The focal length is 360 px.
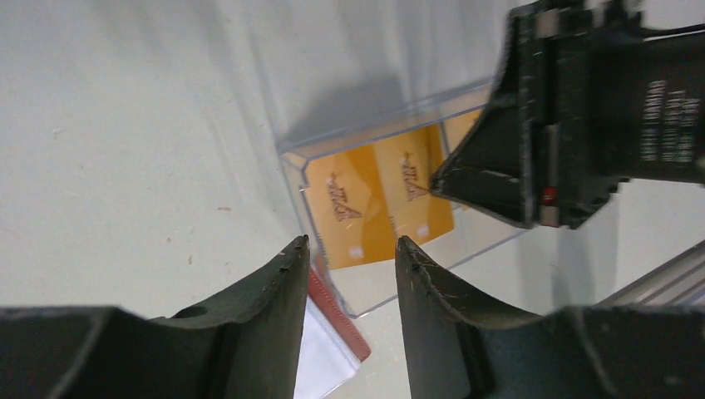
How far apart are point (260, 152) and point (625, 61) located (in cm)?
18.4

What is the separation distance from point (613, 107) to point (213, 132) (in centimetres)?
19.6

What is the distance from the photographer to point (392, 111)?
0.816ft

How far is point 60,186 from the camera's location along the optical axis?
0.185 metres

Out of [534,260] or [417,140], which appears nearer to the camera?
[417,140]

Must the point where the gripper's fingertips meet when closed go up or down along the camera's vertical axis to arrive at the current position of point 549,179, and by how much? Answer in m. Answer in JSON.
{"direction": "up", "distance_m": 0.028}

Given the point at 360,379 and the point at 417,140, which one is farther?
the point at 360,379

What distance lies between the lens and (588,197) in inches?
6.11

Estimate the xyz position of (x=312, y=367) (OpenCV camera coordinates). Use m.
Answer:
(-0.032, 0.123, 0.261)

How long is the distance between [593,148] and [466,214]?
152 mm

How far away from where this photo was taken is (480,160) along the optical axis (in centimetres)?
20.3

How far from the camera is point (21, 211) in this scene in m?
0.181

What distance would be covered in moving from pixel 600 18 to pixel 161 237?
9.50 inches

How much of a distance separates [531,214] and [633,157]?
46 millimetres

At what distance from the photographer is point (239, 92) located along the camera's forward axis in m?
0.208

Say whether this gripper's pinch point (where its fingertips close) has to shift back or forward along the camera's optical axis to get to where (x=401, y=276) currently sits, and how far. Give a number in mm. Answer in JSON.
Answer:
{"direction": "back", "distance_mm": 31}

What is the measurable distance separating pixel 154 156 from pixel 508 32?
0.630 feet

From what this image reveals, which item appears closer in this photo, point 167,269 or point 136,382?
point 136,382

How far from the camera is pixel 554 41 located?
145mm

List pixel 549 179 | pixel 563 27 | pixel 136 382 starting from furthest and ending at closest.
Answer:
pixel 549 179 > pixel 563 27 > pixel 136 382

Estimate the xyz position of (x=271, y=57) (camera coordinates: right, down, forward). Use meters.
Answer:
(-0.049, -0.084, 0.210)

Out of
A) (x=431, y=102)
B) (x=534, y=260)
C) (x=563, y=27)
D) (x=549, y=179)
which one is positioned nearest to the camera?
(x=563, y=27)

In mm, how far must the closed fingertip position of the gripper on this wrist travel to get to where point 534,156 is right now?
93

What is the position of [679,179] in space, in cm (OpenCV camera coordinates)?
(12.4, -0.8, 13.5)

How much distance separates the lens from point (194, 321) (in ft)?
0.208

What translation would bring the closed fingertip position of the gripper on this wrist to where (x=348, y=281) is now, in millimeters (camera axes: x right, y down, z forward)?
(-3, 41, 116)

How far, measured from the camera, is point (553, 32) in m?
0.134
